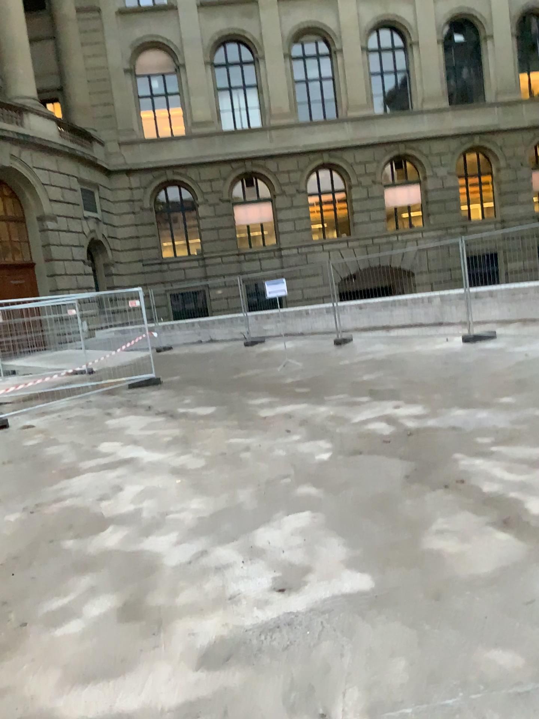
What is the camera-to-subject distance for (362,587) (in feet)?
9.30

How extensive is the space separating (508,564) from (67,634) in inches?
82.7

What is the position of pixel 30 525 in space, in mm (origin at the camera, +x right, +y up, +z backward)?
(-1746, -1277, -4383)

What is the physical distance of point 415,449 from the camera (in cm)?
495

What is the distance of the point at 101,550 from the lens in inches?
147

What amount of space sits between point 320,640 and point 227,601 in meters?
0.58

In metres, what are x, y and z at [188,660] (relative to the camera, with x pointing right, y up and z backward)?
(-0.33, -1.26, -2.43)

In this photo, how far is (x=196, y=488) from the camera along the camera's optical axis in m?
4.77

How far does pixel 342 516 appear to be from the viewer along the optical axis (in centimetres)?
376

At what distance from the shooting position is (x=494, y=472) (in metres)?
4.16

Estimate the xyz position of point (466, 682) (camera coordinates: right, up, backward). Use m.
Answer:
(0.69, -1.15, -2.07)

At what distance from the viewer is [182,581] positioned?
3141mm

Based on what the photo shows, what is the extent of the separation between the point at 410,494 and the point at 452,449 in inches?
38.3

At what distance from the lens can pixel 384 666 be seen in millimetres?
2221

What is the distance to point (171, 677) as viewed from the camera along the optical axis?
2330 mm
